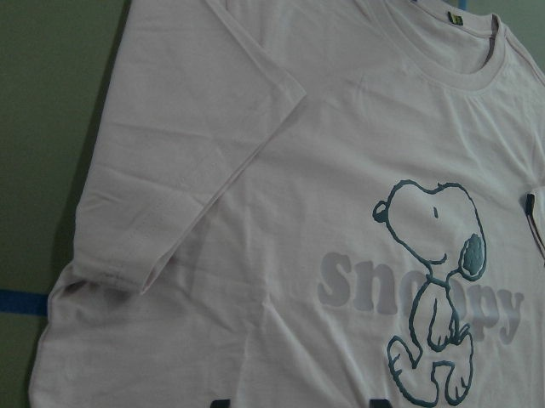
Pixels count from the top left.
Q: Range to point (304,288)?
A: 9.9 in
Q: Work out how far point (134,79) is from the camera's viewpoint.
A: 8.9 in
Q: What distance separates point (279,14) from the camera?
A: 11.0 in
